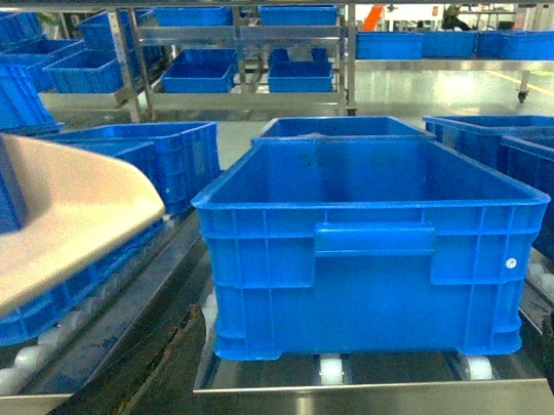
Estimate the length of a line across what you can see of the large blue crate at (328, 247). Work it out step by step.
Actual span ≈ 28.8 cm
Endpoints: (209, 250), (530, 243)
Span in the image = √((530 − 209)² + (250 − 243)²) = 321 px
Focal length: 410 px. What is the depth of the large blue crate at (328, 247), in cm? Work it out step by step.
Depth = focal length × actual span ÷ span in the image = 410 × 28.8 ÷ 321 = 36.8 cm
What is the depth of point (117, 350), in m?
0.399
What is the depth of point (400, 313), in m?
0.391
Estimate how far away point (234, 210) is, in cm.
34.3
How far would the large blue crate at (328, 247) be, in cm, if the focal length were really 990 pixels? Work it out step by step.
Depth = focal length × actual span ÷ span in the image = 990 × 28.8 ÷ 321 = 88.8 cm
